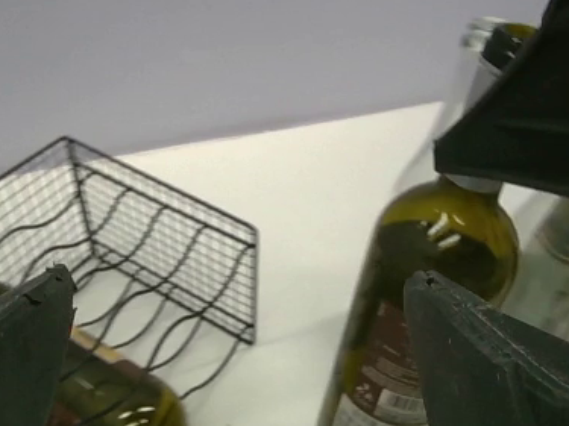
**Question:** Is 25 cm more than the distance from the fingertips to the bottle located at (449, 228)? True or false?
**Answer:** True

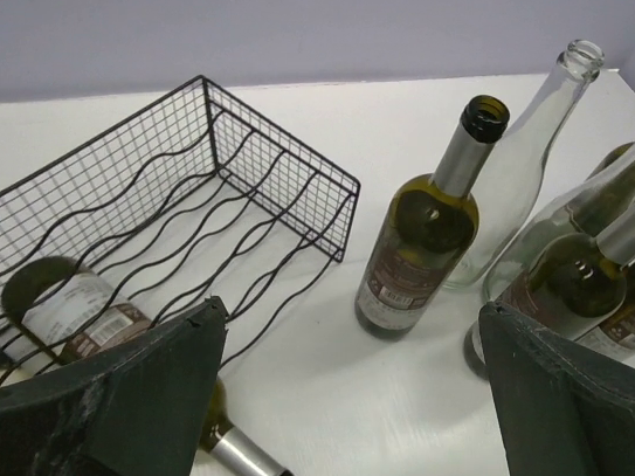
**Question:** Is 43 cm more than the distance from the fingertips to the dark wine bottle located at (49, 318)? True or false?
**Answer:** True

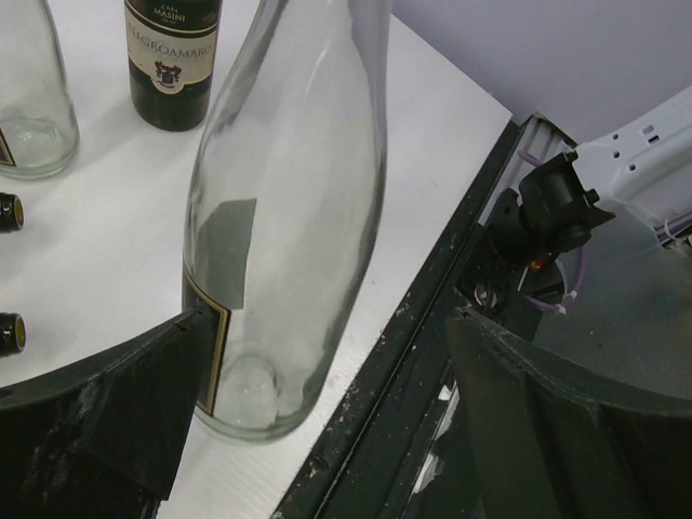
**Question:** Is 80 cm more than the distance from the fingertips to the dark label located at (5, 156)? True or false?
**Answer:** True

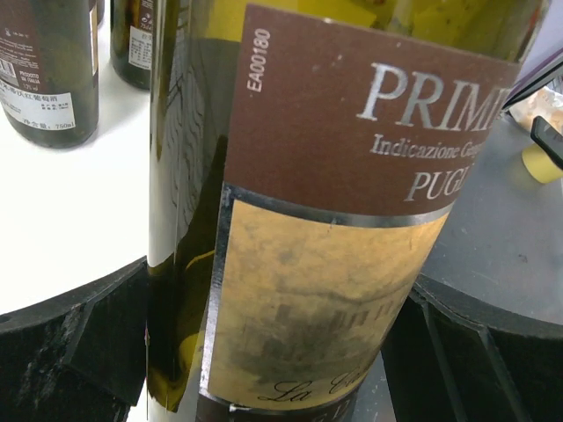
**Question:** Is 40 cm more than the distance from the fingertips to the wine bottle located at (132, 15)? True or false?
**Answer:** True

